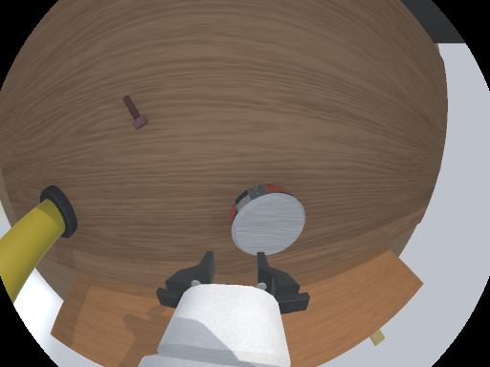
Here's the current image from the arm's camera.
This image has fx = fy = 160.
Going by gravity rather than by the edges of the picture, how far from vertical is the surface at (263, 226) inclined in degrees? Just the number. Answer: 90
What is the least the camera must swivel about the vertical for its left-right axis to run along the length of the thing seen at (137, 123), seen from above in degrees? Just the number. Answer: 61
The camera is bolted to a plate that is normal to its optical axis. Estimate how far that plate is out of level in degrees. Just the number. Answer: 24
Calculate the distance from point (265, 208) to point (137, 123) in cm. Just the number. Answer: 14.7
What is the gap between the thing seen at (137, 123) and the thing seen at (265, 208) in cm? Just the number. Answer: 12.4
